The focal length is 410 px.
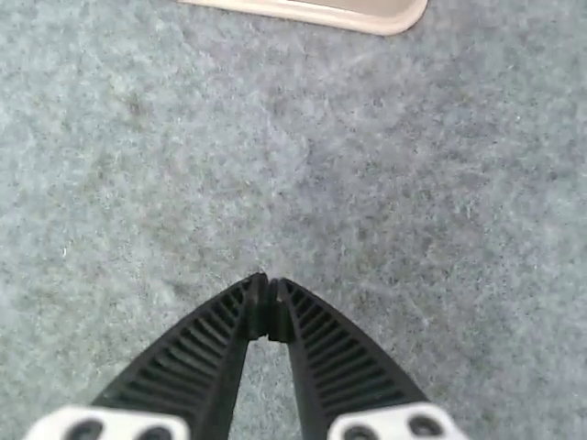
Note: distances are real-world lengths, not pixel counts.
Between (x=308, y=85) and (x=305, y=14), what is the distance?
3.2cm

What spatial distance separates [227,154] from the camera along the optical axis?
17.7 cm

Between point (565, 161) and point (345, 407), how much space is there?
143 millimetres

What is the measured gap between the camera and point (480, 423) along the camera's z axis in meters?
0.150

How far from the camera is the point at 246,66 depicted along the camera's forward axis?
185 mm

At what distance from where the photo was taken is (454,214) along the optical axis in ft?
0.543

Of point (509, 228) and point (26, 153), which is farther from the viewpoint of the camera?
point (26, 153)

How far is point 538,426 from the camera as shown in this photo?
149 mm

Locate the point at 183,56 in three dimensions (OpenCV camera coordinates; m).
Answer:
(-0.054, -0.074, 0.188)

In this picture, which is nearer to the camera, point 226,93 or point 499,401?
point 499,401

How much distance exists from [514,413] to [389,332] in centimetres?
5.2

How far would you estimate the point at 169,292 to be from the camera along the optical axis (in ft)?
0.548

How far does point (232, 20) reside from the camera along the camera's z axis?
0.190 meters

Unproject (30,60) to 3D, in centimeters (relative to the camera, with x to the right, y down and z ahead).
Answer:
(-12.7, -7.5, 19.3)

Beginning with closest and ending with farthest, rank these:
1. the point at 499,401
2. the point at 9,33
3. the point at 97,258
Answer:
1. the point at 499,401
2. the point at 97,258
3. the point at 9,33

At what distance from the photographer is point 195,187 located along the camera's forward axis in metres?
0.175

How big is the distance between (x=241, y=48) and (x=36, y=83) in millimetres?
96

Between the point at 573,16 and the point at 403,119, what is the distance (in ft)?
0.291

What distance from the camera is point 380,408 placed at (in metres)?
0.080

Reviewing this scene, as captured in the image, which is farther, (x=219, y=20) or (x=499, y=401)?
(x=219, y=20)

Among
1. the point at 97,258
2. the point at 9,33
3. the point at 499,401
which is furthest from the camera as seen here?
the point at 9,33

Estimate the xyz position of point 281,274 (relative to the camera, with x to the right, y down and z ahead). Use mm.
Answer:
(-9, 22, 165)

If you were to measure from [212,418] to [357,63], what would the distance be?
0.152m
